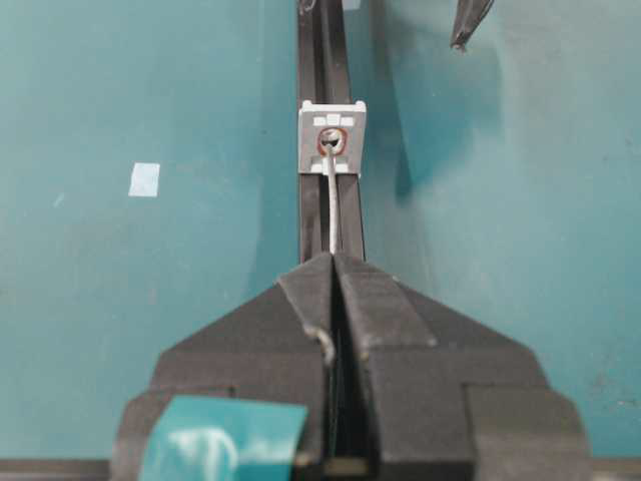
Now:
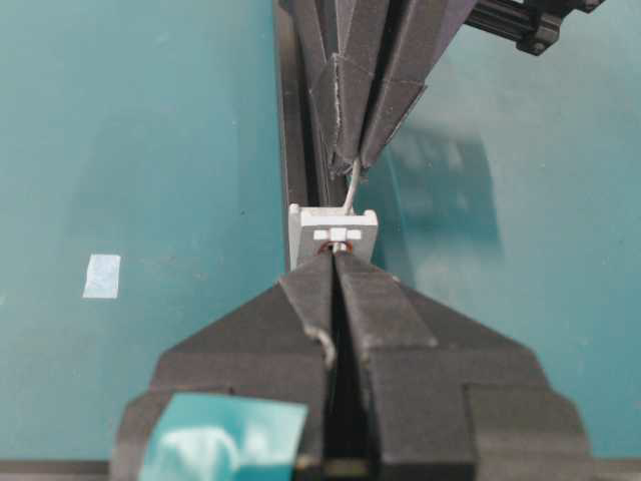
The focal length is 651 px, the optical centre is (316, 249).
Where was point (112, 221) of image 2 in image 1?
[153, 137]
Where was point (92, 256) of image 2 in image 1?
[136, 164]
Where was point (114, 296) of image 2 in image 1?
[154, 195]
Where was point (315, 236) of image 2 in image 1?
[315, 123]
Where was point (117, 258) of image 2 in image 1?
[157, 166]
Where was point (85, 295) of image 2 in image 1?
[130, 193]
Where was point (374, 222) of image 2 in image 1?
[363, 110]
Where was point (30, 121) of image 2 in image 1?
[83, 57]
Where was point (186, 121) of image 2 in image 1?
[218, 57]
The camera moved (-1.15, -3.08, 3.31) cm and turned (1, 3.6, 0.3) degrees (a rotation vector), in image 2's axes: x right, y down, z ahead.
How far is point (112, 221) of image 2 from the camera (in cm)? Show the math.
Same point in image 1: (153, 137)
Lens distortion: small
Corrected for the turn = (153, 137) rotated by (-1, -3.6, -0.3) degrees = (109, 148)
Parallax in y = 148 - 221 = -73 px
Pixels from centre = 148 - 249 = -101 px
Depth = (focal length * move down - pixels from centre * move ahead) / parallax = (651 * (-3.08) - (-101) * 3.31) / (-73) = (-2005.08 - (-334.31)) / (-73) = -1670.77 / (-73) = 22.9 cm
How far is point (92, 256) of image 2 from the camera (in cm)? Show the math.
Same point in image 1: (136, 164)
Lens distortion: small
Corrected for the turn = (136, 164) rotated by (-1, -3.6, -0.3) degrees = (91, 175)
Parallax in y = 175 - 256 = -81 px
Pixels from centre = 175 - 249 = -74 px
Depth = (focal length * move down - pixels from centre * move ahead) / parallax = (651 * (-3.08) - (-74) * 3.31) / (-81) = (-2005.08 - (-244.94)) / (-81) = -1760.14 / (-81) = 21.7 cm
